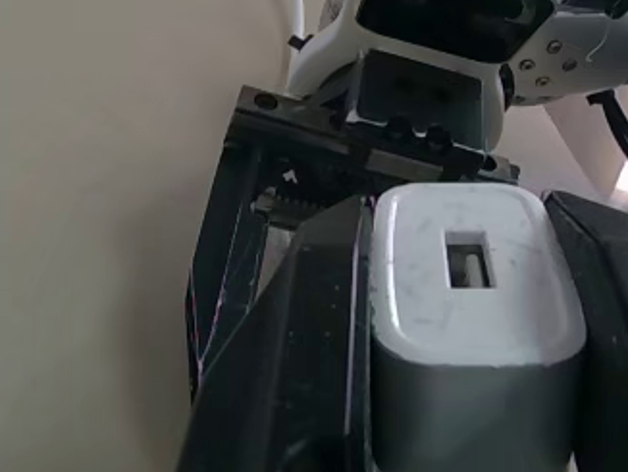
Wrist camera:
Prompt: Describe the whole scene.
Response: Two dark gripper fingers hold a smooth white and grey object with rounded corners and a small square opening. Behind them are the gripper's mechanism and part of a white robot arm with screws and cables. A plain, pale wall-like surface fills the left side.

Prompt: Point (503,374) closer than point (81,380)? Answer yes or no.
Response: yes

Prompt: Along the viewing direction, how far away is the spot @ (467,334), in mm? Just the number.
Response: 75

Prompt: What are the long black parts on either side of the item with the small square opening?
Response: Gripper fingers

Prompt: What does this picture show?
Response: A black robot gripper holds a rounded, pale block-like object with a small square hole in it, close to the camera.

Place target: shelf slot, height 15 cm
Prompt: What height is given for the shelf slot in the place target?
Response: The height given for the shelf slot is 15 cm.

